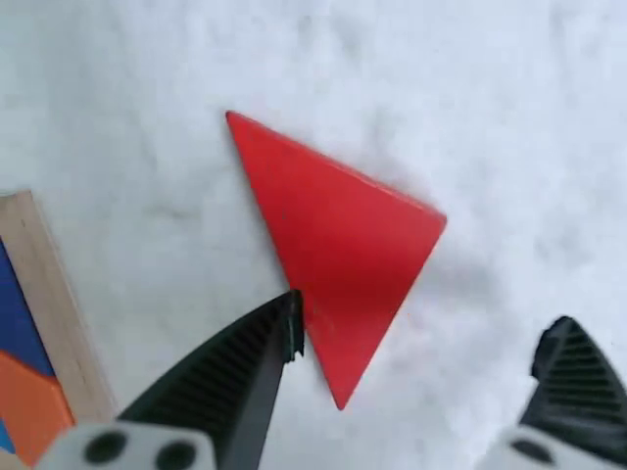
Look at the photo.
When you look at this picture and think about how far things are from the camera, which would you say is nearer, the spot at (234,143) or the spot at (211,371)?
The spot at (211,371)
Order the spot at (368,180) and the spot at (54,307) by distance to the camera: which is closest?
The spot at (368,180)
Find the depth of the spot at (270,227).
126 mm
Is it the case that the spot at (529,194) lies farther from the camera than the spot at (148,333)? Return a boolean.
False
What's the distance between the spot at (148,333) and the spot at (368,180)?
90 mm
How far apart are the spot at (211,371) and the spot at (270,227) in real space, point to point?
45 mm
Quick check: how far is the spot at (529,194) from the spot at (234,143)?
84 mm
